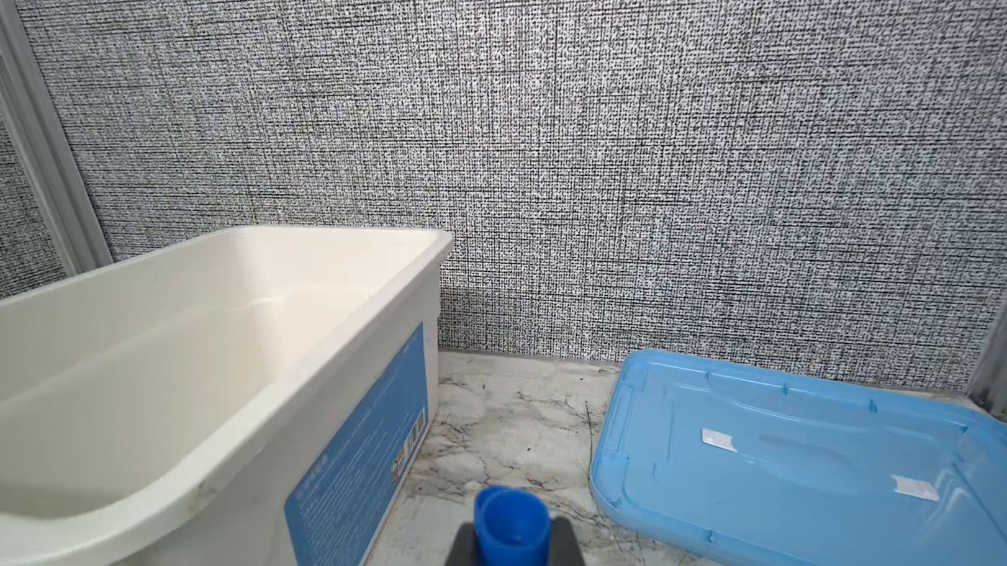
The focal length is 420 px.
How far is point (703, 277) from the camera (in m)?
0.499
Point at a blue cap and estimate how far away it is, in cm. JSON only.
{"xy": [510, 511], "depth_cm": 9.1}
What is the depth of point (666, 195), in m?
0.477
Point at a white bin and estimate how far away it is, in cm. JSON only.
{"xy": [142, 503], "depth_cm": 11.5}
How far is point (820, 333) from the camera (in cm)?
49.1
